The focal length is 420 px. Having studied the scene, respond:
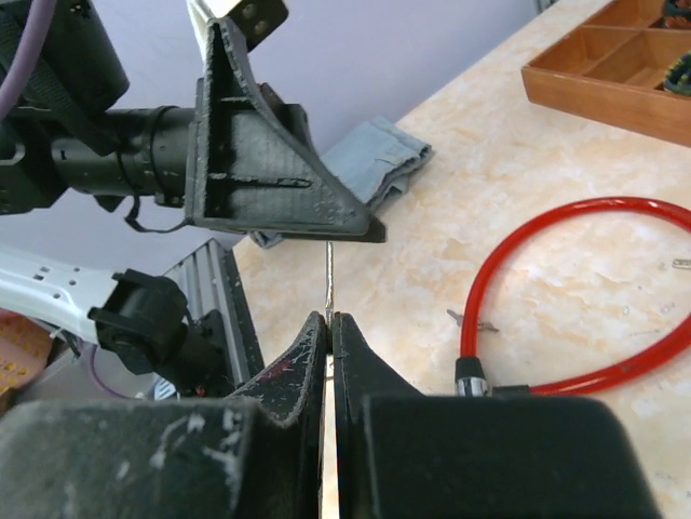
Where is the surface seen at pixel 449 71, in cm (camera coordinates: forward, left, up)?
(75.0, -18.6, 34.0)

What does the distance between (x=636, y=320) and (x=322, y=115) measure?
0.561m

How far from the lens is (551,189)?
1.409 feet

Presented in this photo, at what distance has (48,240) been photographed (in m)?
0.670

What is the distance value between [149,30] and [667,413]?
27.67 inches

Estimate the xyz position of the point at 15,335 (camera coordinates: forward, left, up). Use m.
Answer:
(0.711, 0.561, -0.123)

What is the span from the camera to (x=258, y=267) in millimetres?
623

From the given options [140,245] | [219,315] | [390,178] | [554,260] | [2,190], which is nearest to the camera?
[2,190]

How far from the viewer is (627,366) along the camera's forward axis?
276mm

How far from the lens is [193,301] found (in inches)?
25.59

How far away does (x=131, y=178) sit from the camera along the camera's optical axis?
0.838 ft

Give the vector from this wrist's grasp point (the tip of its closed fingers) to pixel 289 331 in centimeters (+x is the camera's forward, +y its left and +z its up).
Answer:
(34.5, 6.1, -5.9)

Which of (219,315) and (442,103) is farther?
(442,103)

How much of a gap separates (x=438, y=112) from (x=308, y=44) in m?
0.228

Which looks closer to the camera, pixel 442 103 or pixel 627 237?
pixel 627 237

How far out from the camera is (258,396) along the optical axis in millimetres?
78

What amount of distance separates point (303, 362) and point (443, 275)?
349mm

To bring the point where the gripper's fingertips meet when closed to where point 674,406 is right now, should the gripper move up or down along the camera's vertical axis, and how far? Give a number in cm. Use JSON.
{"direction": "down", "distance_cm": 6.9}

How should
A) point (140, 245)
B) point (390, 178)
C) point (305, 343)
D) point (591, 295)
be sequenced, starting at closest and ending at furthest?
1. point (305, 343)
2. point (591, 295)
3. point (390, 178)
4. point (140, 245)

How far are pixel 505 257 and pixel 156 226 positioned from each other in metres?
0.576

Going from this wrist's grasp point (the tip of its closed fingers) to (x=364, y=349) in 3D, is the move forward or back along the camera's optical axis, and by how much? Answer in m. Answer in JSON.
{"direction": "back", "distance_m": 0.043}

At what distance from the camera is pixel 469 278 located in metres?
0.408

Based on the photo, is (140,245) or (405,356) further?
(140,245)

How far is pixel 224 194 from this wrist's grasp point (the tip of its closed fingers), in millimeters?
100

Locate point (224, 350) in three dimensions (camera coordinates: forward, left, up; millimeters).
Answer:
(521, 149, -108)

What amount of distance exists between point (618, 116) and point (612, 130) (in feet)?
0.055

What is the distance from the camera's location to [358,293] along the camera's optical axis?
475mm
